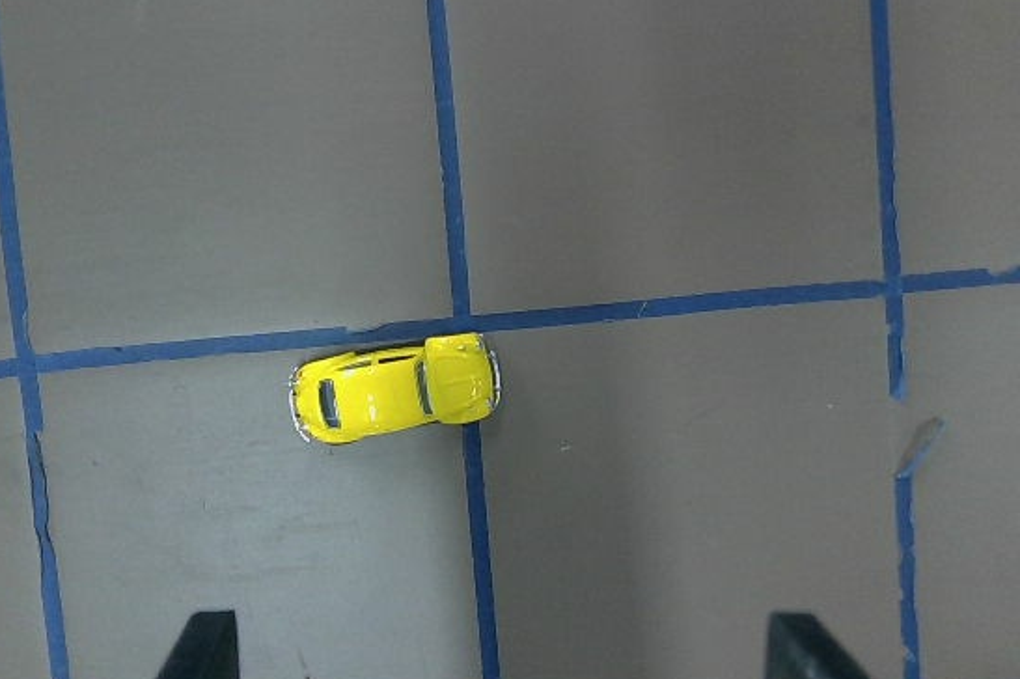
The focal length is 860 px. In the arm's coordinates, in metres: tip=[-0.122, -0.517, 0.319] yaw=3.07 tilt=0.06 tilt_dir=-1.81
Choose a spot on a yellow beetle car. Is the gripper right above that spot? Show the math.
Yellow beetle car: at (351, 398)
Where the gripper would land: (447, 407)
Error right in the image ~ -0.049 m
Error up in the image ~ 0.008 m
Image right, in the arm's axes = (cos(yaw), sin(yaw)) = (cos(3.07), sin(3.07)) = (-0.997, 0.072)
Image up, in the arm's axes = (-sin(yaw), cos(yaw)) = (-0.072, -0.997)
Move = error right * image right + error up * image up = -0.049 * (-0.997, 0.072) + 0.008 * (-0.072, -0.997) = (0.048, -0.012) m
Goal = tip + move = (-0.122, -0.517) + (0.048, -0.012) = (-0.074, -0.529) m
Length of the move = sqrt(0.048**2 + (-0.012)**2) = 0.049 m
Lined up (within 0.02 m)? 0.049 >= 0.02, so no
